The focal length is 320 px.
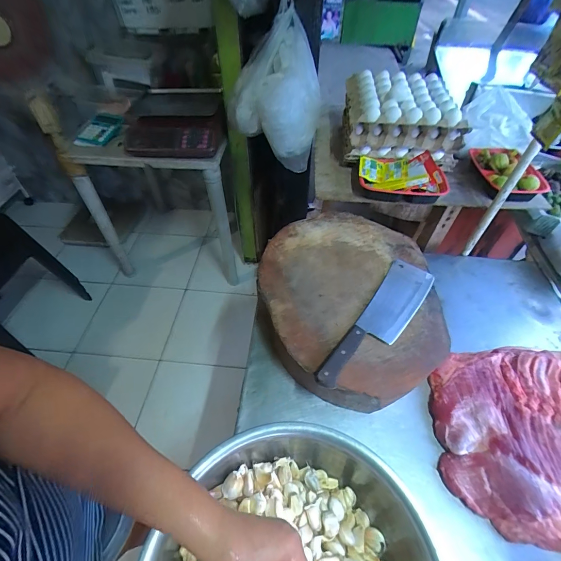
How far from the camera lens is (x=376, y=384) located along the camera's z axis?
22.39 inches

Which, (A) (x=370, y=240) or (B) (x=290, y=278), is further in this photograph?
(A) (x=370, y=240)

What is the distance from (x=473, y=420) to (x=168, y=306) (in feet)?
4.463

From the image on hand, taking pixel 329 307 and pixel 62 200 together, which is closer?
pixel 329 307

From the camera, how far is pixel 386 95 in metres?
0.847

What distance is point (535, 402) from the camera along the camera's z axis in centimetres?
60.2

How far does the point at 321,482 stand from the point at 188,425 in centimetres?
85.1

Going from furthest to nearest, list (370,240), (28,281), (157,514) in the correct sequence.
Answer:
1. (28,281)
2. (370,240)
3. (157,514)

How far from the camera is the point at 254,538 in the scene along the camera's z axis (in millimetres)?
288

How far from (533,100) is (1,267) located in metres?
2.139

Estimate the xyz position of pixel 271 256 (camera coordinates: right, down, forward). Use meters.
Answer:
(-0.020, -0.056, 0.751)

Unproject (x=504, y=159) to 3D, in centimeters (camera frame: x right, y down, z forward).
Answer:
(57.9, -31.2, 82.9)

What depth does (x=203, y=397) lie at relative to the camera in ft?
4.247

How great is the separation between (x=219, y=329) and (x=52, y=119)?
125.9 cm

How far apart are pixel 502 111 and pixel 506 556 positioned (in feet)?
3.389

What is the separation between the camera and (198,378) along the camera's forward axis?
52.84 inches

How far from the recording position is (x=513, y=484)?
513 mm

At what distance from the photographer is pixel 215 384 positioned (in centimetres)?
132.2

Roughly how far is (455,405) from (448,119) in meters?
0.662

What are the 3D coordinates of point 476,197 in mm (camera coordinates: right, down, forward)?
(515, -218, 844)

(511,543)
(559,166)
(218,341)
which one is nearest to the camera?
(511,543)

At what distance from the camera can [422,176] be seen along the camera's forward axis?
784 mm

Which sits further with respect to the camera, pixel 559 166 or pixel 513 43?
pixel 513 43
